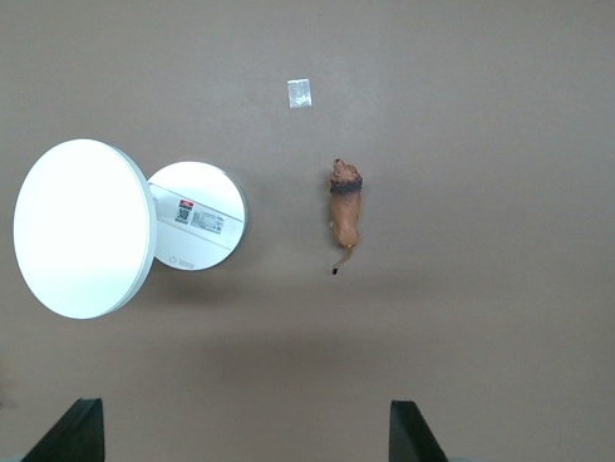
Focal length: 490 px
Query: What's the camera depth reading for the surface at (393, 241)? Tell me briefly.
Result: The surface at (393, 241) appears at a camera distance of 56.0cm.
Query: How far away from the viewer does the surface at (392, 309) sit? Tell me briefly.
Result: The camera is separated from the surface at (392, 309) by 56.8cm.
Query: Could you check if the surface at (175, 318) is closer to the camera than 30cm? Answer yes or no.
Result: No.
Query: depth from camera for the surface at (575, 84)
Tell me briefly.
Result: The camera is separated from the surface at (575, 84) by 55.1cm.
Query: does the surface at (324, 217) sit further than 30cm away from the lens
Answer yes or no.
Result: Yes.
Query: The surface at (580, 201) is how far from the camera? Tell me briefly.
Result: The surface at (580, 201) is at a depth of 56.5cm.
